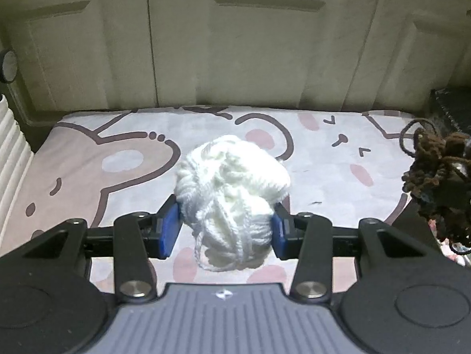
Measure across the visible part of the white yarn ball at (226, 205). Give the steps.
Physical span ≈ 5.1 cm
Edges: (183, 220), (290, 185)
Span in pixels = √((290 - 183)² + (220 - 185)²) = 113 px
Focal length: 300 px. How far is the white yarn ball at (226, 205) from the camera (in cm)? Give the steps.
Depth = focal length · physical span / span in pixels = 300 · 5.1 / 113 = 13.5 cm
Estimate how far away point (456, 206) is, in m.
0.160
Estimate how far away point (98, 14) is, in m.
0.389
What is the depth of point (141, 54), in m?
0.447
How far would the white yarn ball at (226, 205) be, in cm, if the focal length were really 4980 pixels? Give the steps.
Depth = focal length · physical span / span in pixels = 4980 · 5.1 / 113 = 224.8 cm
